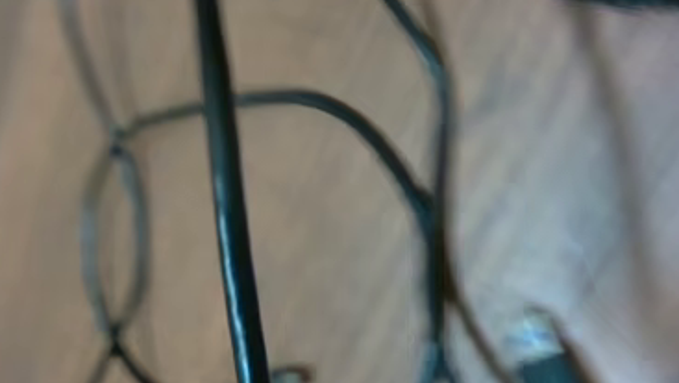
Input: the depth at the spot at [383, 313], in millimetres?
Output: 213
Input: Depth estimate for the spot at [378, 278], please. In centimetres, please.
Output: 21.4
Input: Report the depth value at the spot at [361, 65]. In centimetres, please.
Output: 22.2
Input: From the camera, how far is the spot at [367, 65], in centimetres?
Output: 22.0
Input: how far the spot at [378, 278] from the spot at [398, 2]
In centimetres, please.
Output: 9.7
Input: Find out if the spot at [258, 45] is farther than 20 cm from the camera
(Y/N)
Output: Y
